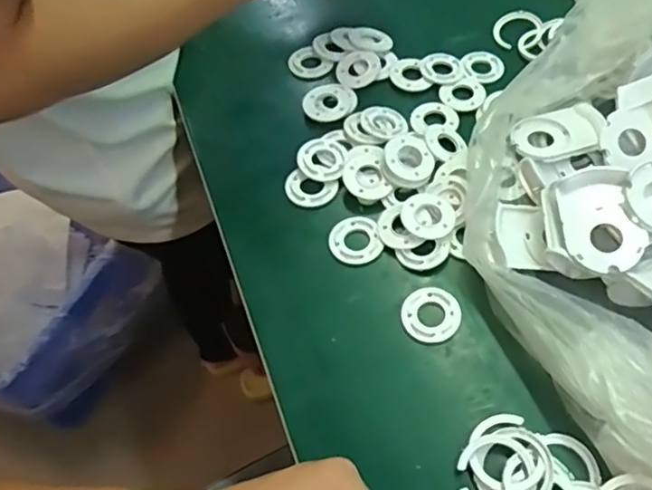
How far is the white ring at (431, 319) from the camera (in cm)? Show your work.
Opposite edges: (400, 316), (462, 316)
Real size ≈ 4.7 cm
Size in pixels = 462 - 400 = 62 px
Focal length ≈ 580 px
Depth = focal length · real size / size in pixels = 580 · 4.7 / 62 = 44.0 cm
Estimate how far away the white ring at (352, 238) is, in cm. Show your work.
Opposite edges: (328, 243), (383, 243)
Real size ≈ 4.5 cm
Size in pixels = 383 - 328 = 55 px
Depth = focal length · real size / size in pixels = 580 · 4.5 / 55 = 47.5 cm
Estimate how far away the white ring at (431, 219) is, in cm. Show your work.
Opposite edges: (399, 216), (456, 216)
Real size ≈ 4.7 cm
Size in pixels = 456 - 399 = 57 px
Depth = focal length · real size / size in pixels = 580 · 4.7 / 57 = 47.8 cm
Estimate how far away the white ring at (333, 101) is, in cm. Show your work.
Opposite edges: (302, 103), (357, 103)
Real size ≈ 5.3 cm
Size in pixels = 357 - 302 = 55 px
Depth = focal length · real size / size in pixels = 580 · 5.3 / 55 = 55.9 cm
